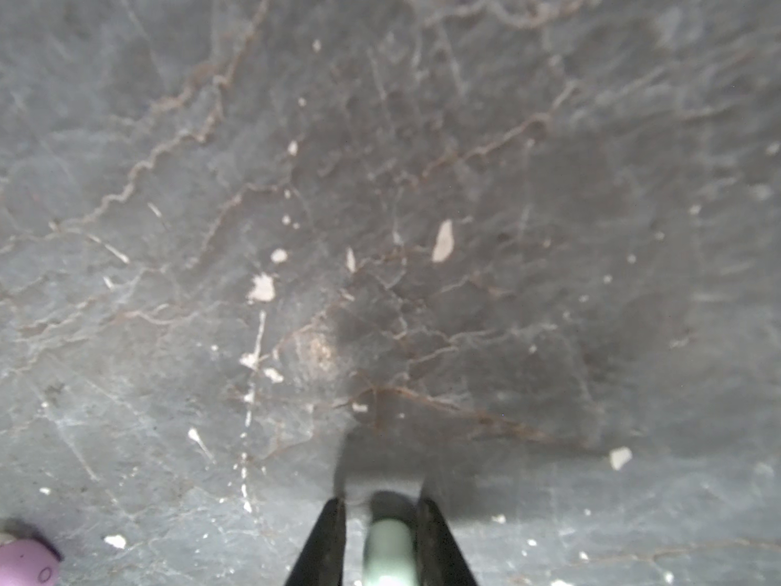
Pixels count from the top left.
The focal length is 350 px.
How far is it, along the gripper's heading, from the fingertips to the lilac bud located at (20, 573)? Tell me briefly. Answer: 0.009 meters.
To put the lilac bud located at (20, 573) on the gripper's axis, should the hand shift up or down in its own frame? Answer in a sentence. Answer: You'd move down.
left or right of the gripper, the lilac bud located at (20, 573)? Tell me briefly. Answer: Hmm, left.
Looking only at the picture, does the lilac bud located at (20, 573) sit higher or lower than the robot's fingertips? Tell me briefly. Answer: The lilac bud located at (20, 573) is lower in the picture.
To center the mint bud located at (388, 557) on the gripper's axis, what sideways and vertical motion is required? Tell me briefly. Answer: Just 0.003 meters right and 0.004 meters down.
